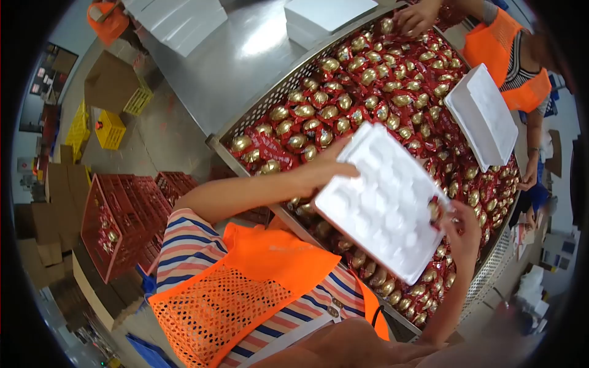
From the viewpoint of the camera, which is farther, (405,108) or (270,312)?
(405,108)

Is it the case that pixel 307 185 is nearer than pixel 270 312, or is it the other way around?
pixel 270 312

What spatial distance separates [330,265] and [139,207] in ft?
2.70

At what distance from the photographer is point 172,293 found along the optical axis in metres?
0.15

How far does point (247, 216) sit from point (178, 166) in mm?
867

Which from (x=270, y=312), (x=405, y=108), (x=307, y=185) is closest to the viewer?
(x=270, y=312)

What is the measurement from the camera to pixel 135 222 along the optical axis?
1.754 feet

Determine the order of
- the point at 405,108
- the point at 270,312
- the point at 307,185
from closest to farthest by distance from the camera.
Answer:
the point at 270,312 → the point at 307,185 → the point at 405,108

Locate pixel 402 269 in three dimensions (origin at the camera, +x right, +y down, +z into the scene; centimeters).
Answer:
(20.0, 16.7, 30.0)

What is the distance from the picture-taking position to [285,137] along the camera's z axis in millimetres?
483

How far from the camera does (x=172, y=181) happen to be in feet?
3.32

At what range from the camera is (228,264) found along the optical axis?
0.25m

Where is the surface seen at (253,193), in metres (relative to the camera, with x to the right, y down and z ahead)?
(-0.075, 0.017, 0.310)

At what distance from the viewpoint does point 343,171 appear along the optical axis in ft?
1.00

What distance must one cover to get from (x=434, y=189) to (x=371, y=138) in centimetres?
18.0

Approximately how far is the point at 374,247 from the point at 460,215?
0.20 metres

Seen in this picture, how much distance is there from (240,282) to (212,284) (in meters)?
0.04

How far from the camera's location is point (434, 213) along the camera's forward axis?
0.32 metres

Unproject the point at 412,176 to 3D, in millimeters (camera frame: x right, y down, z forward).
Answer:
(230, -15, 335)

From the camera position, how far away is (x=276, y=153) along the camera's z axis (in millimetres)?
486

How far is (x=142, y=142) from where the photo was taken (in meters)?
1.58

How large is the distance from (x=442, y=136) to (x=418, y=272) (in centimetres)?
44.0
